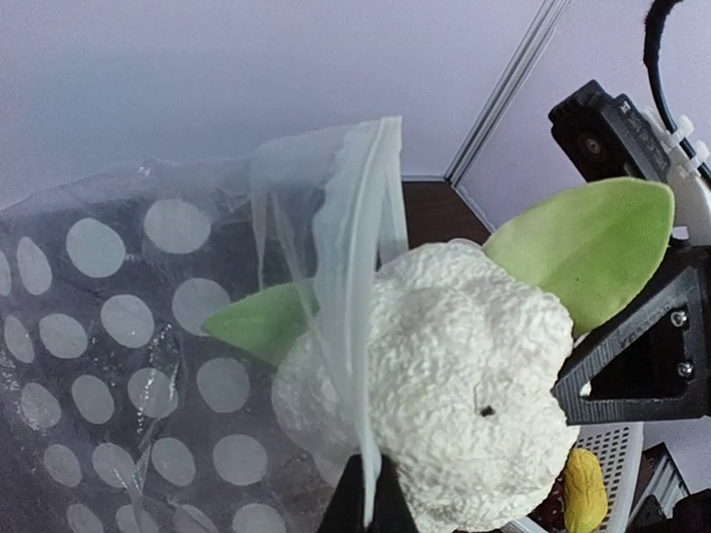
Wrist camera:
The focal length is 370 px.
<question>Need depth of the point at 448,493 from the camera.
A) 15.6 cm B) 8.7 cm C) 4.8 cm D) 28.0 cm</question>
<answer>B</answer>
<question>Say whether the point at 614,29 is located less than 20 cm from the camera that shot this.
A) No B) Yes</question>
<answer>A</answer>
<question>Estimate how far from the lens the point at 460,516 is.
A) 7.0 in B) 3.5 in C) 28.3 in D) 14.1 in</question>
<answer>B</answer>
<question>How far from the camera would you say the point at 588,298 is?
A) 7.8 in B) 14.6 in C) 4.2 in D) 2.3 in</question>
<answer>C</answer>
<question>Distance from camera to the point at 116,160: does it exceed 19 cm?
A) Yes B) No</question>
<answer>A</answer>
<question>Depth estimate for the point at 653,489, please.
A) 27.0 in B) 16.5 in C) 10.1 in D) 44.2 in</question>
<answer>B</answer>
